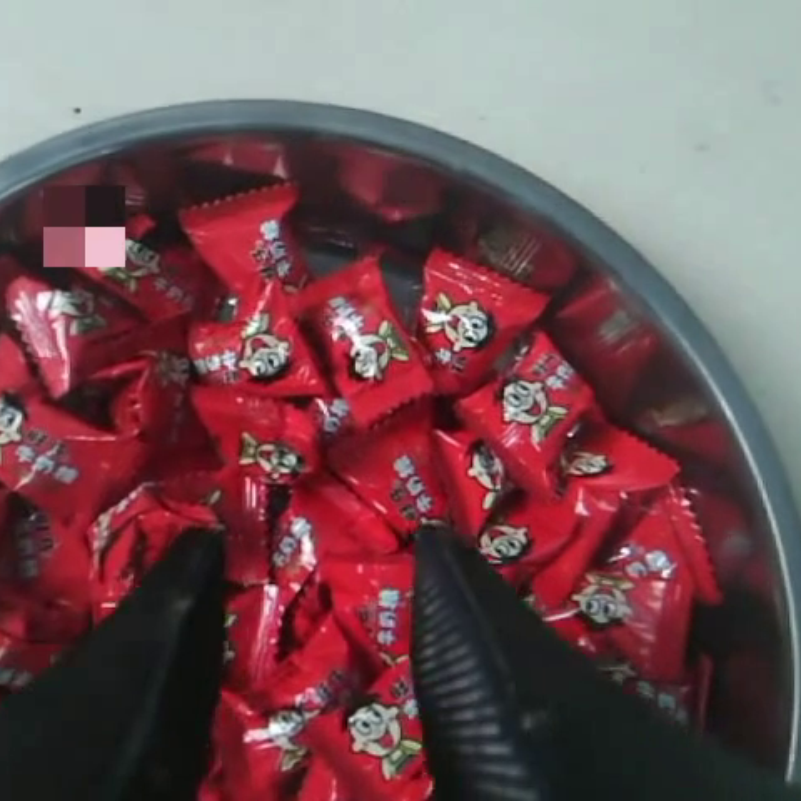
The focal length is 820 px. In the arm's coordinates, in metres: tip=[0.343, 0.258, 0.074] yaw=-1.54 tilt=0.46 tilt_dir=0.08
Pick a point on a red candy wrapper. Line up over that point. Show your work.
Red candy wrapper: at (474, 309)
Spot straight below the gripper: (324, 532)
Offset right in the picture ≈ 0.035 m
Offset up in the picture ≈ 0.053 m
Picture right, in the arm's axes = (cos(yaw), sin(yaw)) = (cos(-1.54), sin(-1.54)) = (0.031, -1.000)
Picture up, in the arm's axes = (-sin(yaw), cos(yaw)) = (1.000, 0.031)
Move = offset right × picture right + offset up × picture up = 0.035 × (0.031, -1.000) + 0.053 × (1.000, 0.031) = (0.054, -0.033) m
New position = tip + move = (0.343, 0.258) + (0.054, -0.033) = (0.397, 0.225) m
Distance to move = √(0.054² + (-0.033)²) = 0.063 m
Lined up before the move (within 0.02 m)? 0.063 ≥ 0.02, so no
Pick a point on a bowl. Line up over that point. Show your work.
Bowl: at (401, 184)
Spot straight below the gripper: (324, 532)
Offset right in the picture ≈ 0.017 m
Offset up in the picture ≈ 0.083 m
Picture right, in the arm's axes = (cos(yaw), sin(yaw)) = (cos(-1.54), sin(-1.54)) = (0.031, -1.000)
Picture up, in the arm's axes = (-sin(yaw), cos(yaw)) = (1.000, 0.031)
Move = offset right × picture right + offset up × picture up = 0.017 × (0.031, -1.000) + 0.083 × (1.000, 0.031) = (0.084, -0.014) m
New position = tip + move = (0.343, 0.258) + (0.084, -0.014) = (0.427, 0.244) m
Distance to move = √(0.084² + (-0.014)²) = 0.085 m
Lined up before the move (within 0.02 m)? 0.085 ≥ 0.02, so no
